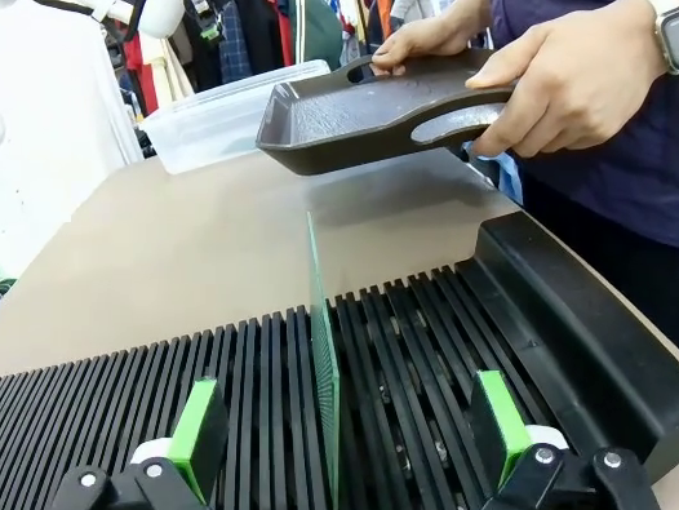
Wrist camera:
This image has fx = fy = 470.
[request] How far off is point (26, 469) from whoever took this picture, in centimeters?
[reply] 21.5 centimetres
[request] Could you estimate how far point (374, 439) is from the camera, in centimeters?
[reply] 20.1 centimetres
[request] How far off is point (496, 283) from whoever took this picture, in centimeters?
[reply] 27.0 centimetres
